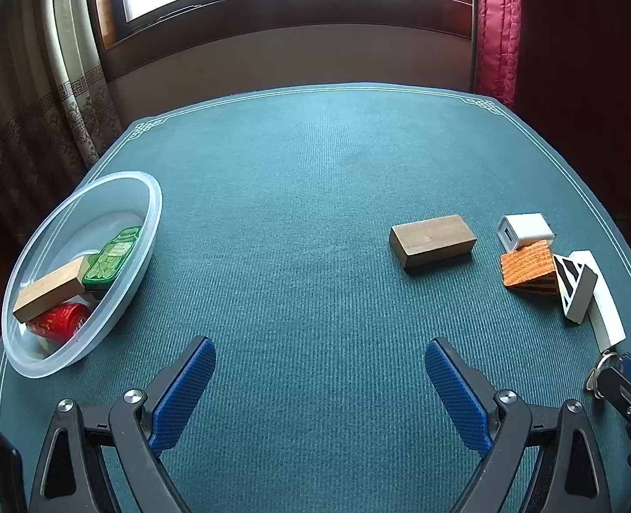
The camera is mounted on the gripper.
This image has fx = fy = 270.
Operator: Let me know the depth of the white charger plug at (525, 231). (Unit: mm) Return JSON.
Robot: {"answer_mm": 160}
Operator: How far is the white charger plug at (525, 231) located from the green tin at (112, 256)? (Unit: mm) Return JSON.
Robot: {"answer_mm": 307}
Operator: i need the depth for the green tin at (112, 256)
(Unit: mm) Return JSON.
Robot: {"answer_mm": 158}
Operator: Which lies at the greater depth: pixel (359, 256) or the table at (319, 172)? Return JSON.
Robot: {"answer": "table at (319, 172)"}
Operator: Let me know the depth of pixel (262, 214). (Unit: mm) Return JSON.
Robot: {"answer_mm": 216}
